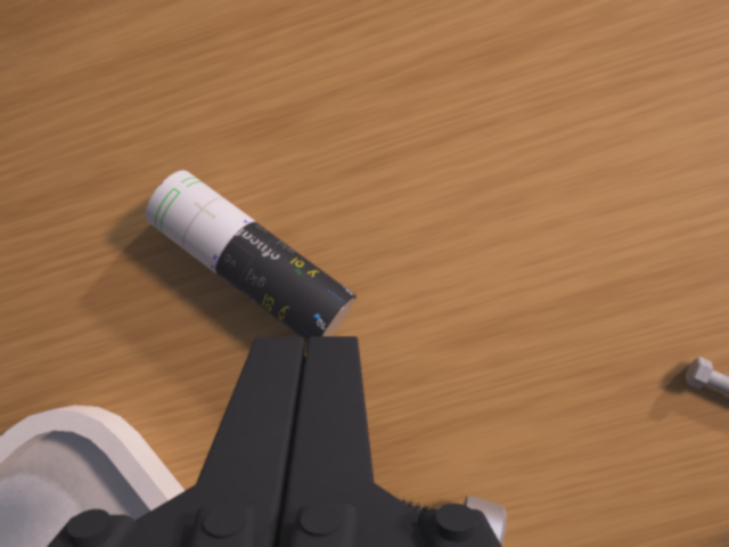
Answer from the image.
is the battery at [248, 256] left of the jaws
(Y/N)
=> Y.
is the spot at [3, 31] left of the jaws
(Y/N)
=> Y.
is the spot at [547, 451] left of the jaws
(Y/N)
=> N.
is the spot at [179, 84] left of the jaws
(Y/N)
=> Y.
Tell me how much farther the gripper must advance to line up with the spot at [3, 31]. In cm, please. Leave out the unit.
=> 15.4
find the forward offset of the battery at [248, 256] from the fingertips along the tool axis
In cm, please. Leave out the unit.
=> 8.5
